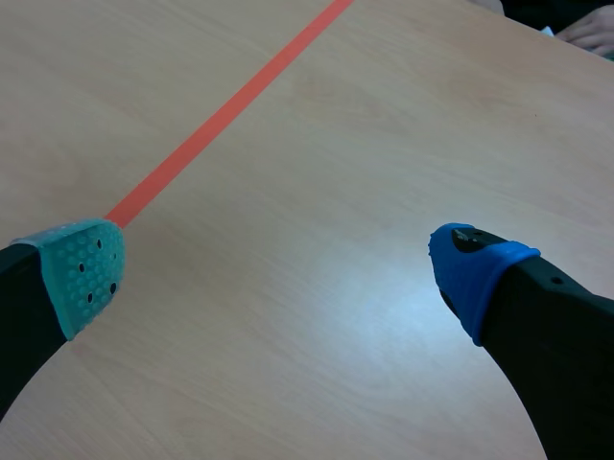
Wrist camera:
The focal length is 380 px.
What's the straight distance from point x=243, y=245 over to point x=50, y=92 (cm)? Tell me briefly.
Around 26 cm.
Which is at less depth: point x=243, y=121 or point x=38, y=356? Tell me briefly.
Should be point x=38, y=356.
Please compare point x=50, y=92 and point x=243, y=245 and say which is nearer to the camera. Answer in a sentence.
It's point x=243, y=245.
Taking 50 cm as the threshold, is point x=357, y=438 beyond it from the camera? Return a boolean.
False
